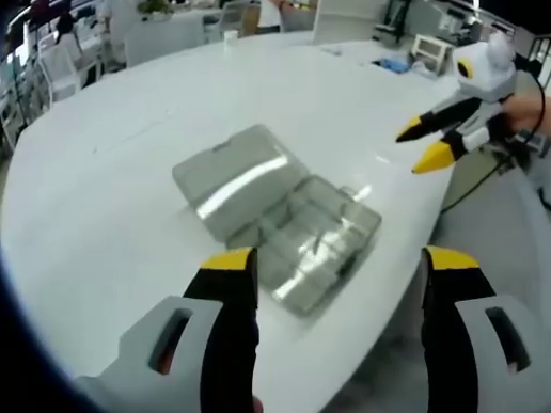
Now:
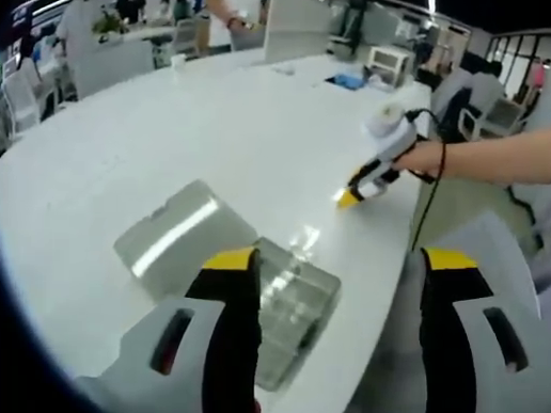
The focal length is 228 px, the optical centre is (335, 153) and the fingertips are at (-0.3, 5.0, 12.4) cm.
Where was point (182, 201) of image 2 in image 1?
[243, 139]
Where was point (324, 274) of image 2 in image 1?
[367, 211]
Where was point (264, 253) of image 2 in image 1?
[313, 192]
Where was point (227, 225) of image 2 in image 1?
[285, 162]
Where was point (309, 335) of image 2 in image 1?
[348, 264]
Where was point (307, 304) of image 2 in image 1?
[347, 242]
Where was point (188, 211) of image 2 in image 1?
[249, 149]
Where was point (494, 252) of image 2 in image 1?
[526, 220]
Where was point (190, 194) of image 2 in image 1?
[251, 134]
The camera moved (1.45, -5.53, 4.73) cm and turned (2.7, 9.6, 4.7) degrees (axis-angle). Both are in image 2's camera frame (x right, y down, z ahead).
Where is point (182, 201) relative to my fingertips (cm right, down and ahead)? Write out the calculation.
Same point in image 1: (243, 139)
Lens distortion: too large to triangulate
Depth ≈ 24.4 cm
Right of the camera ≈ -20.1 cm
Down from the camera ≈ 6.3 cm
From the fingertips = (right, down, depth) - fingertips = (-20.1, 6.3, 24.4) - (-0.3, 5.0, 12.4) = (-19.8, 1.3, 12.0) cm
Between the fingers? no
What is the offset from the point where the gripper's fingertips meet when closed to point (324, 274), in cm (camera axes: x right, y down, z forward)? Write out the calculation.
Same point in image 1: (367, 211)
Lens distortion: too large to triangulate
Depth ≈ 23.7 cm
Right of the camera ≈ -1.3 cm
Down from the camera ≈ 14.1 cm
From the fingertips = (right, down, depth) - fingertips = (-1.3, 14.1, 23.7) - (-0.3, 5.0, 12.4) = (-1.0, 9.1, 11.3) cm
Between the fingers? no
